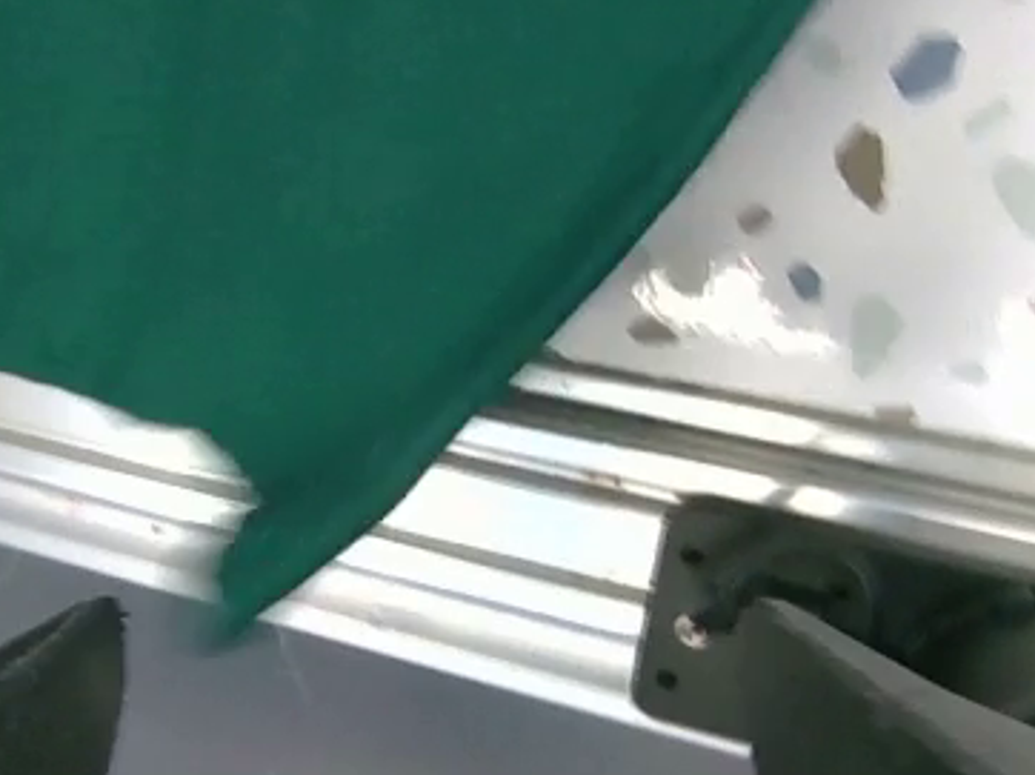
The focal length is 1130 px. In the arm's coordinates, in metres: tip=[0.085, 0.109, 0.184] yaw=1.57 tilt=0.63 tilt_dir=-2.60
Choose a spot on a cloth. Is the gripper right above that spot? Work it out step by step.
Cloth: pixel (230, 115)
Going straight down, the gripper lands at: (670, 351)
Offset right in the image: about -0.129 m
Offset up in the image: about 0.060 m
Image right, in the arm's axes = (cos(yaw), sin(yaw)) = (cos(1.57), sin(1.57)) = (0.001, 1.000)
Image up, in the arm's axes = (-sin(yaw), cos(yaw)) = (-1.000, 0.001)
Move = offset right * image right + offset up * image up = -0.129 * (0.001, 1.000) + 0.060 * (-1.000, 0.001) = (-0.060, -0.129) m
Target = tip + move = (0.085, 0.109) + (-0.060, -0.129) = (0.025, -0.020) m
Length of the move = sqrt((-0.060)^2 + (-0.129)^2) = 0.142 m
Lined up (within 0.02 m)? 0.142 >= 0.02, so no
